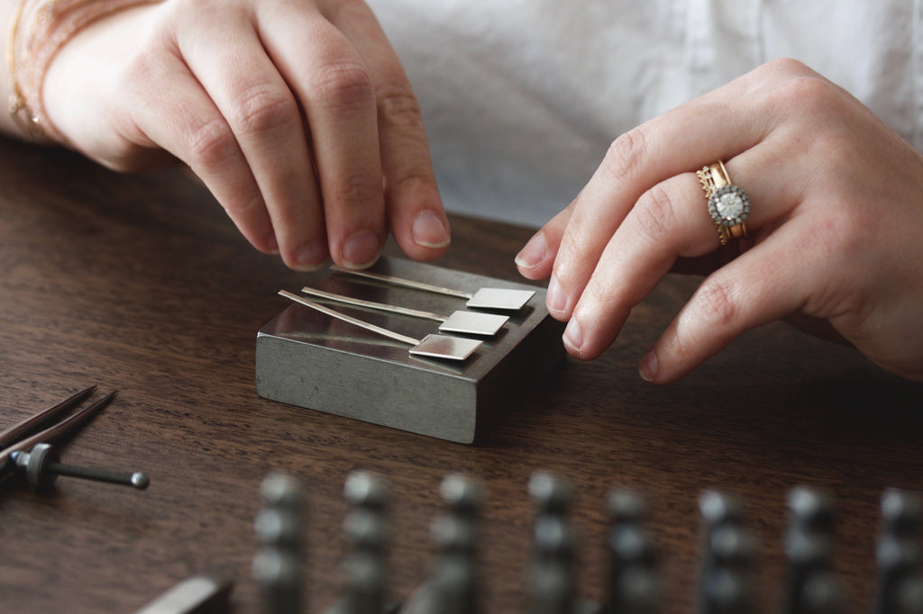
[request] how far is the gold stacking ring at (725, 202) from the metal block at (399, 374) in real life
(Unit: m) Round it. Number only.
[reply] 0.09
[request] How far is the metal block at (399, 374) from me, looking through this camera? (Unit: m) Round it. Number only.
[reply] 0.33
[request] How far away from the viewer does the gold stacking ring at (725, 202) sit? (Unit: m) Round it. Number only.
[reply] 0.34
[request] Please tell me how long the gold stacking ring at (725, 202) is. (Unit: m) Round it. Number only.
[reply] 0.02
